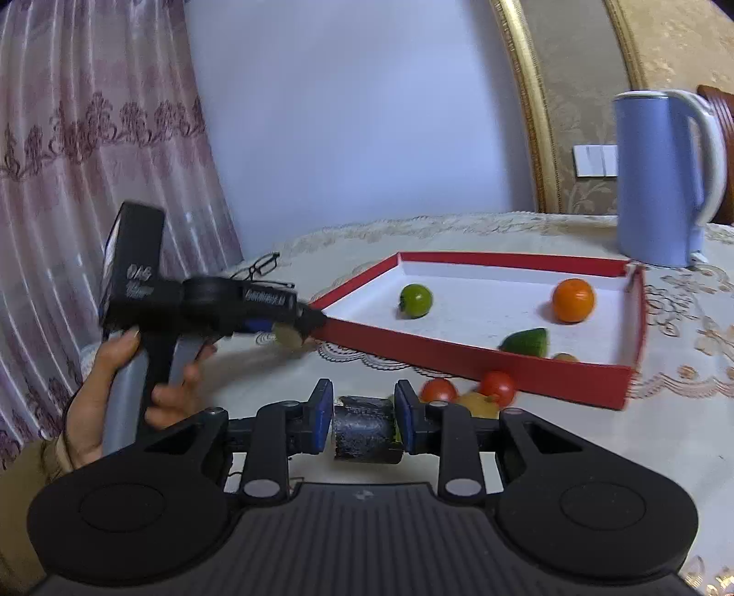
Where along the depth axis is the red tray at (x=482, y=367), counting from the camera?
23.1 cm

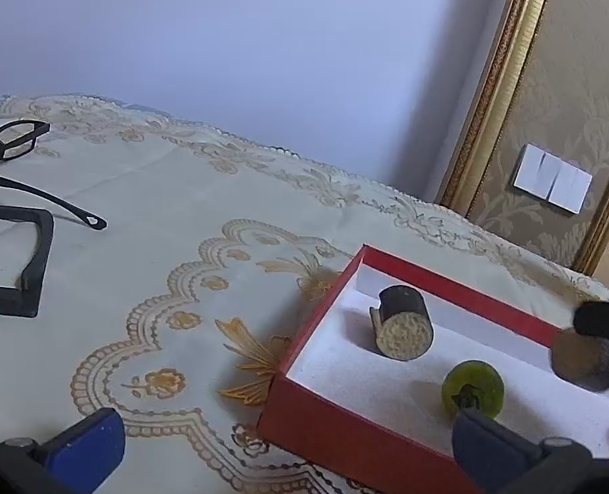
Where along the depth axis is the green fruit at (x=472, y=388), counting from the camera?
23.2 cm

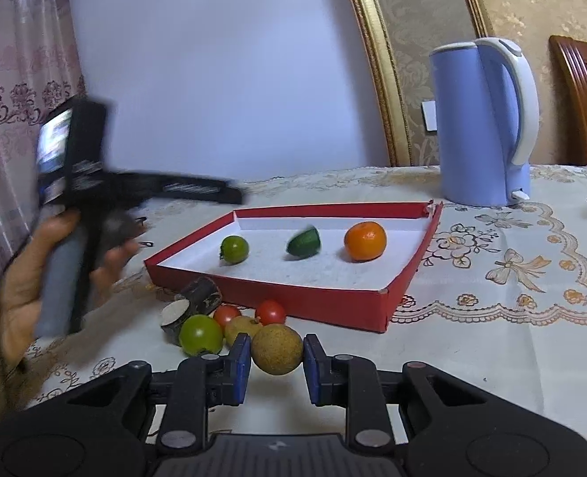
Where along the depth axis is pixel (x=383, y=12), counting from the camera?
80.1 cm

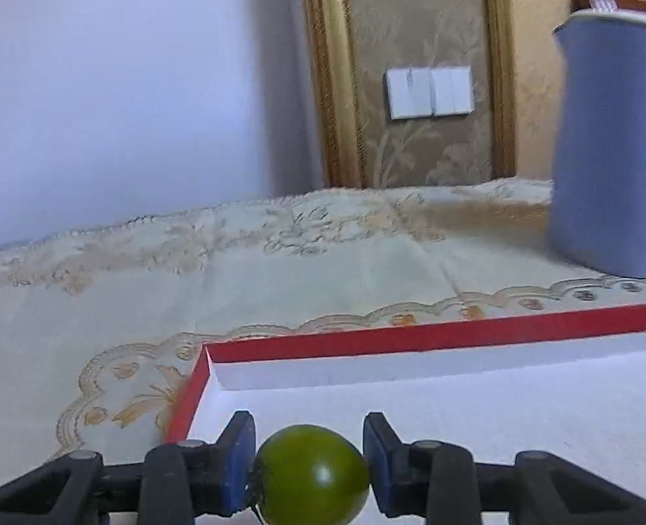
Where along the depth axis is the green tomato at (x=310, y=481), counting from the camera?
11.7 cm

